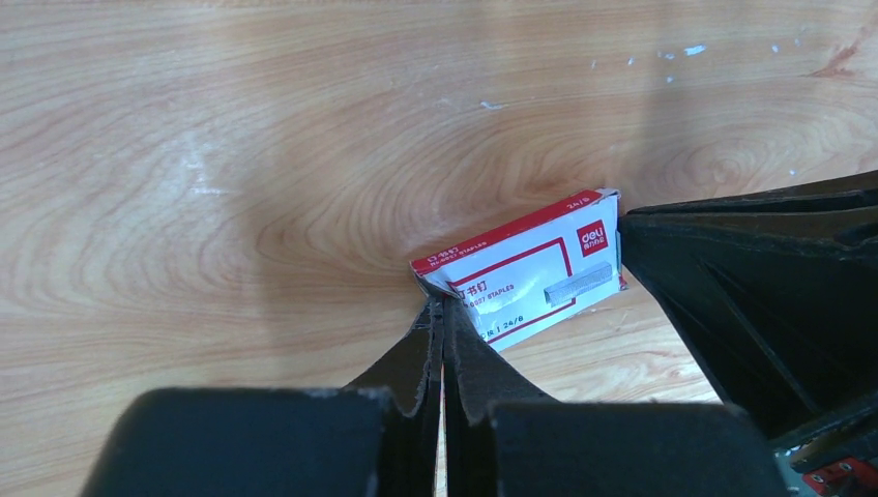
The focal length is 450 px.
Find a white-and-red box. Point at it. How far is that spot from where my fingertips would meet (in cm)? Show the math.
Where the fingertips would meet: pixel (442, 305), depth ≈ 14.9 cm
White-and-red box: pixel (531, 271), depth ≈ 14.4 cm
Forward = object depth - fingertip depth = 14.4 - 14.9 = -0.5 cm
Right of the fingertips ≈ 2.9 cm
Down from the fingertips ≈ -1.1 cm
Straight-line distance = sqrt(forward^2 + right^2 + down^2) = sqrt((-0.5)^2 + 2.9^2 + (-1.1)^2) = 3.1 cm
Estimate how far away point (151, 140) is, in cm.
11.2
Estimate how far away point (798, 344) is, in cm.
11.3
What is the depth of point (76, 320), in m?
0.118
